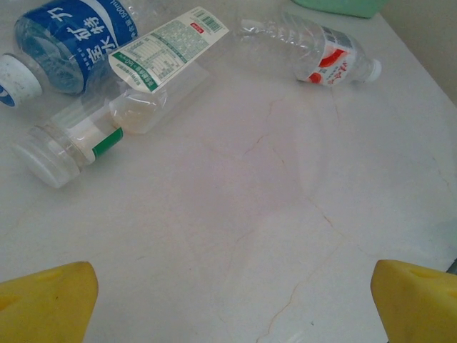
Operator: Which of these two is farther away from the gripper's fingertips: the blue-labelled bottle near (64, 36) or the crushed red-and-white-labelled bottle near (321, 53)?
Robot: the crushed red-and-white-labelled bottle
Operator: which is closer to the gripper fingertips, the small green-banded bottle near (68, 146) or the green-printed white label near (168, 46)?
Robot: the small green-banded bottle
